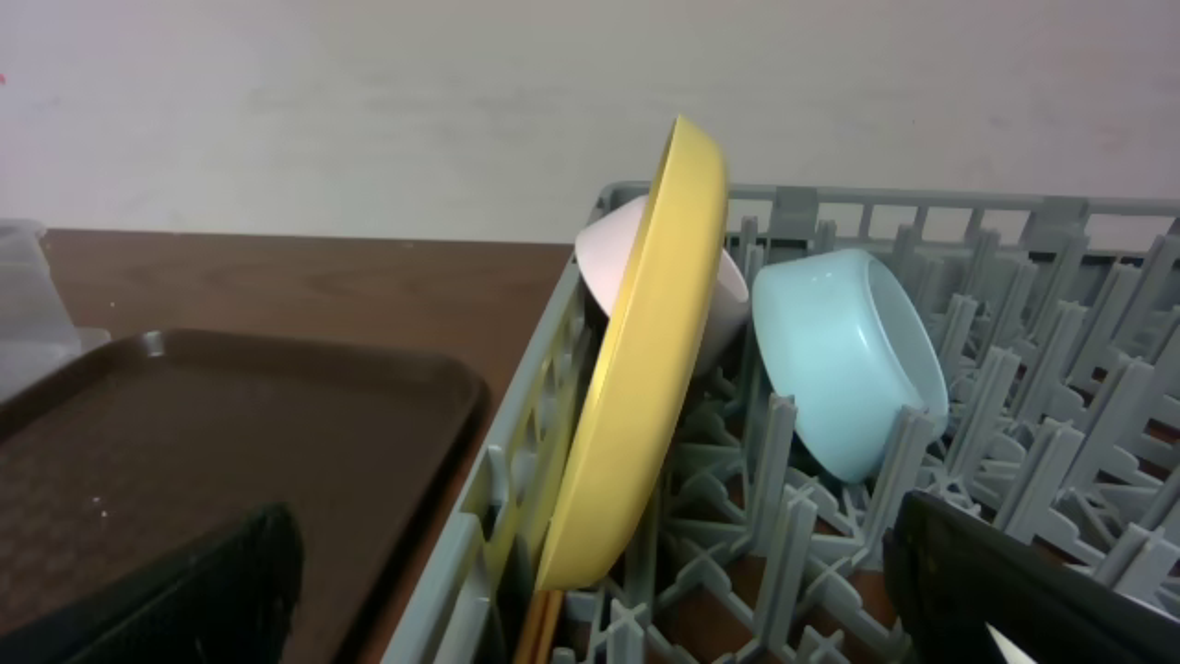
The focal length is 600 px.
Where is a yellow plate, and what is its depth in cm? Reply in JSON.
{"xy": [660, 305], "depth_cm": 16.3}
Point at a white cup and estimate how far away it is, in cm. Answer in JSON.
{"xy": [603, 240], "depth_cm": 34.6}
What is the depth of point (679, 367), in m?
0.161
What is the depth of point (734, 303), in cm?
34.8
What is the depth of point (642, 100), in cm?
54.1
